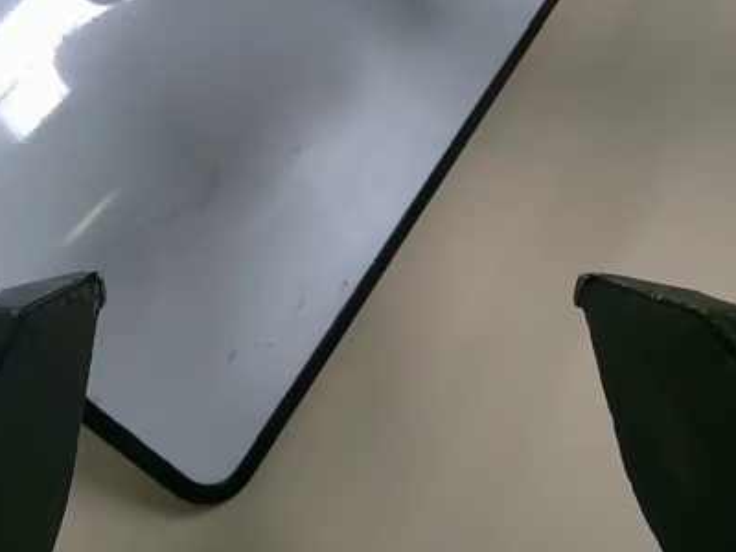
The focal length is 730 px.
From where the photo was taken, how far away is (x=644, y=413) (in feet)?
0.30

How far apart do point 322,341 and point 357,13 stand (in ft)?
0.31

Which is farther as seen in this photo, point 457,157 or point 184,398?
point 457,157

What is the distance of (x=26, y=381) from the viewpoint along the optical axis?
71 millimetres

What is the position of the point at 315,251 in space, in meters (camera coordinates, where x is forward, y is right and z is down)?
(0.192, -0.014, -0.007)

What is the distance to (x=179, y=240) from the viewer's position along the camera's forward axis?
0.17 meters

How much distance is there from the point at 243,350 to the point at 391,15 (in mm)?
108

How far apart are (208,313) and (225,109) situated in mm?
53

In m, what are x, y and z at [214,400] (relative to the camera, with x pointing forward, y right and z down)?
(0.172, -0.037, 0.030)

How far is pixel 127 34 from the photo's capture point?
170 millimetres

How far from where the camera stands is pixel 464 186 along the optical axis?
22.4 centimetres

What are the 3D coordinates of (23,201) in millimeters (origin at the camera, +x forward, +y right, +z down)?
(153, -77, -16)

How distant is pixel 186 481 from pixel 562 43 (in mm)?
189

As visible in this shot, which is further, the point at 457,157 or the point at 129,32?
the point at 457,157

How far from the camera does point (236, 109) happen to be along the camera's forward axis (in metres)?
0.18

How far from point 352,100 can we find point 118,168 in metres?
0.07

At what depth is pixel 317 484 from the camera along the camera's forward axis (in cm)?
17.8

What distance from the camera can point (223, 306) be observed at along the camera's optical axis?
0.580 ft

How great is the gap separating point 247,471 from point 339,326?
0.145 feet

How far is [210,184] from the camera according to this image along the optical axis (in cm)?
17.9
